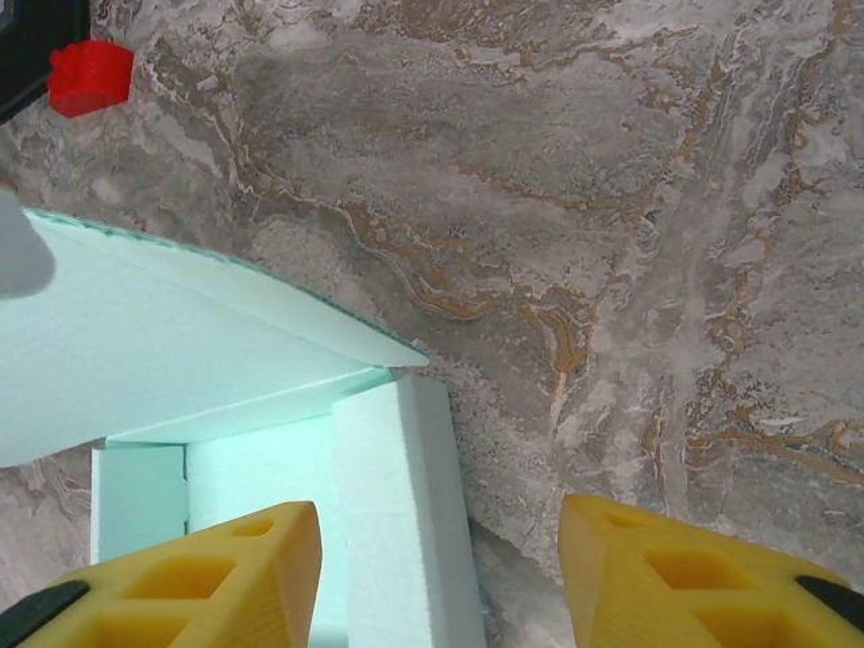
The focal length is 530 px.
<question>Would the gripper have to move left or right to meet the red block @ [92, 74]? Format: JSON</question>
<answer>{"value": "left"}</answer>
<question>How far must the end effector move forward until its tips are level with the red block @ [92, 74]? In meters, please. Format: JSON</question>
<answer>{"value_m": 0.277}</answer>
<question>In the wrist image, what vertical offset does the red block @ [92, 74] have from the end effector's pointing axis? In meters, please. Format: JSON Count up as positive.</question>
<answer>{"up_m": 0.074}</answer>
